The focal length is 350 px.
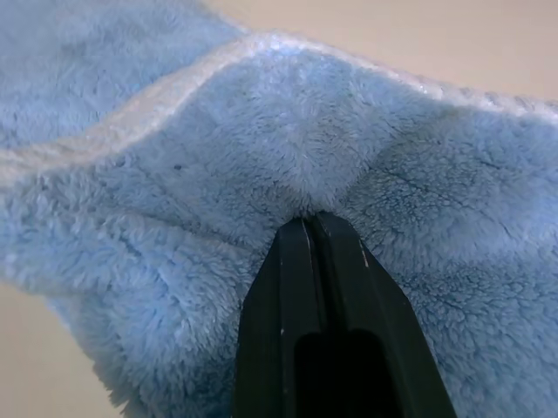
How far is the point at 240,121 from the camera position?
3.68 inches

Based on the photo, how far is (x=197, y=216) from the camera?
84 mm

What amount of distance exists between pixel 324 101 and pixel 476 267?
0.191 feet

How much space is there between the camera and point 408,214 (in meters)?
0.087

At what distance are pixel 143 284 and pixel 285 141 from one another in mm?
51

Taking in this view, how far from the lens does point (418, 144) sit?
0.301ft

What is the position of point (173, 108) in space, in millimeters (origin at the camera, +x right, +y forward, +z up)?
(-27, 92, 27)

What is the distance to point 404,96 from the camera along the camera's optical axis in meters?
0.095

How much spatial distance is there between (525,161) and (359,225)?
4.4 cm

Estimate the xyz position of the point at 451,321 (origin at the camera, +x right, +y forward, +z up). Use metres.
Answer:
(0.040, 0.077, -0.026)

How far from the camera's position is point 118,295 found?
0.227 ft

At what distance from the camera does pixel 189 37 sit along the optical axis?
11.4 centimetres

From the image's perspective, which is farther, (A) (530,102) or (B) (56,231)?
(A) (530,102)

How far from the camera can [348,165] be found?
0.312 feet

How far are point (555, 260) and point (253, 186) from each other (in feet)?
0.247

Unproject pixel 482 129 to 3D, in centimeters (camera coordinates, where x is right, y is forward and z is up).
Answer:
(5.3, 8.7, 2.0)

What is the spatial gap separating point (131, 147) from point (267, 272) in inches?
1.82

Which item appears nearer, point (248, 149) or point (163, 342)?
point (163, 342)

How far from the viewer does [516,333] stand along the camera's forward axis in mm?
75

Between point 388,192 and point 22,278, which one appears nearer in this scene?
point 22,278

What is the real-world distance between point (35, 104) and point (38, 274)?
5.9cm
